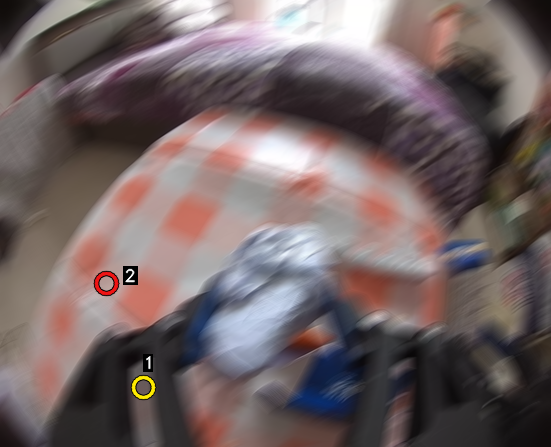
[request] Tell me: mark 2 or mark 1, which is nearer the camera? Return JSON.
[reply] {"result": "mark 1"}
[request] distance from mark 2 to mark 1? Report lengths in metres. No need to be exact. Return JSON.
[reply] {"result_m": 0.13}
